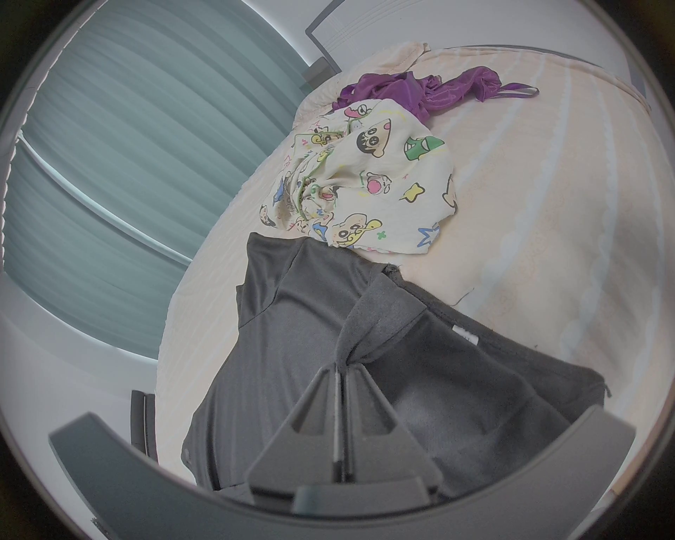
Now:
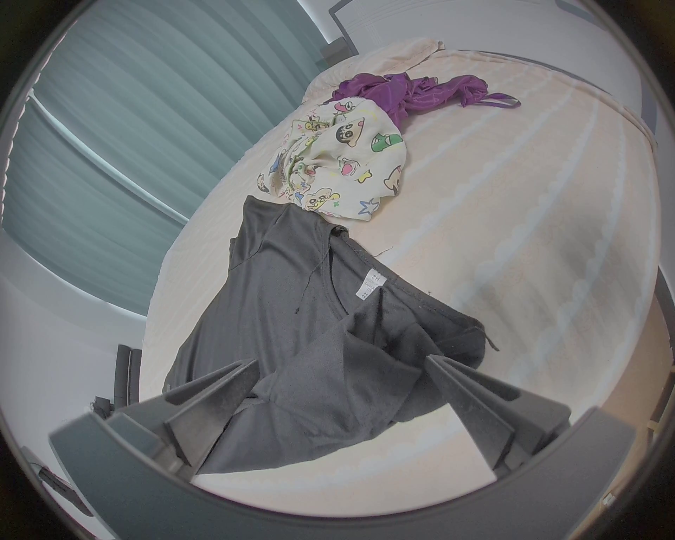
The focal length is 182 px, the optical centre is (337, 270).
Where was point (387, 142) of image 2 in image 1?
[424, 147]
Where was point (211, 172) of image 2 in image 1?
[209, 209]
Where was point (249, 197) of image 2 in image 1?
[252, 235]
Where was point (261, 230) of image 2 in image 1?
[272, 275]
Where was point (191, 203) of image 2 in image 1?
[191, 242]
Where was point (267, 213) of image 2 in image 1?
[277, 253]
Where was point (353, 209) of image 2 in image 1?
[409, 240]
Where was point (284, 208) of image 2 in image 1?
[298, 244]
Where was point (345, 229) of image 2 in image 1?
[396, 268]
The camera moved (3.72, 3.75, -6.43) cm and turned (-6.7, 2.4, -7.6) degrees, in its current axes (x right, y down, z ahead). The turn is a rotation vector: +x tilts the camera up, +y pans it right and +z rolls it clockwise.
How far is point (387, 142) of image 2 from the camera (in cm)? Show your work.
In image 1: (424, 147)
Lens distortion: too large to triangulate
Depth ≈ 21.5 cm
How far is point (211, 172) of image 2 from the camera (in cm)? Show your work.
In image 1: (209, 209)
Lens distortion: too large to triangulate
Depth ≈ 113.7 cm
